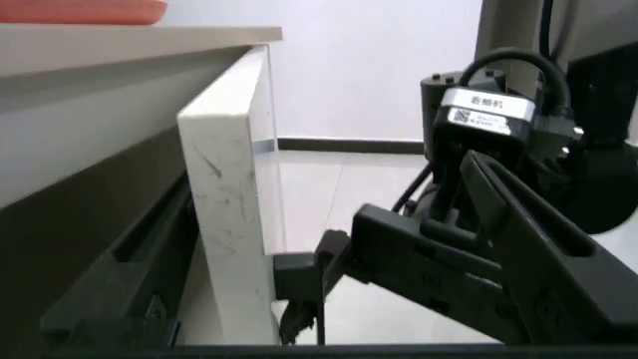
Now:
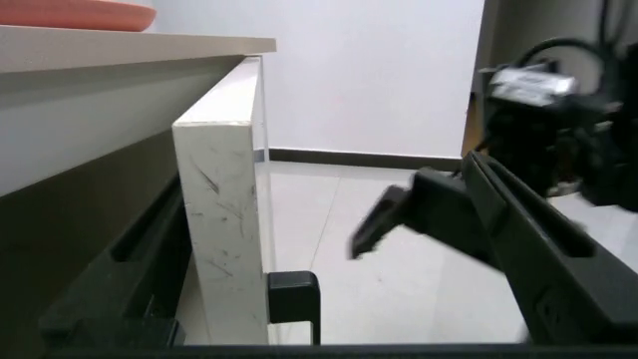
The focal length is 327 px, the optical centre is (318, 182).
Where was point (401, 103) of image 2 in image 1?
[404, 89]
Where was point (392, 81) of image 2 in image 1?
[395, 67]
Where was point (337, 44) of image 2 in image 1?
[340, 30]
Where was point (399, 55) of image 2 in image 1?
[402, 40]
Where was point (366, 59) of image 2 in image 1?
[369, 45]
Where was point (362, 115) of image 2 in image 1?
[365, 101]
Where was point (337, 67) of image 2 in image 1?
[340, 53]
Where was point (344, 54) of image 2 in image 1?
[347, 40]
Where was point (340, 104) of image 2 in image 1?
[343, 91]
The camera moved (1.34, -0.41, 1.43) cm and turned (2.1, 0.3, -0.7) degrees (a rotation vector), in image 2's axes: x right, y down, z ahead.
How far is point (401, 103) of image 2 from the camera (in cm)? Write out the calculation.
In image 1: (404, 89)
Lens distortion: small
Without the rotation = (404, 89) rotated by (-2.1, -0.3, 0.7) degrees = (402, 103)
Parallax in x = 402 − 401 = 1 px, too small to triangulate
Depth ≈ 163.4 cm
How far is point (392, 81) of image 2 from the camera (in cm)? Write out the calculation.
In image 1: (395, 67)
Lens distortion: small
Without the rotation = (395, 67) rotated by (-2.1, -0.3, 0.7) degrees = (394, 81)
Parallax in x = 394 − 392 = 2 px, too small to triangulate
Depth ≈ 161.3 cm
